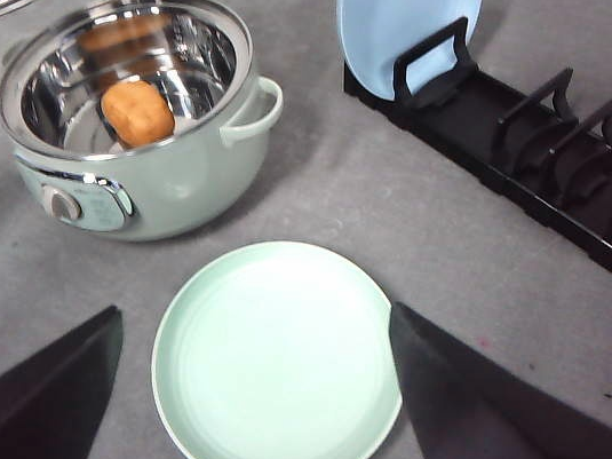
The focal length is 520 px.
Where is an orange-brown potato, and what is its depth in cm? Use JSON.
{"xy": [135, 108], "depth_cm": 49.7}
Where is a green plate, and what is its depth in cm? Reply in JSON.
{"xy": [275, 381], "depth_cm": 41.0}
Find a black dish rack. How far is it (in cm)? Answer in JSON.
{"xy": [557, 173], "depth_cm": 48.5}
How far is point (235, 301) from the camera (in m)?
0.456
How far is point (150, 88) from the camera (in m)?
0.515
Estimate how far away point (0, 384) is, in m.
0.087
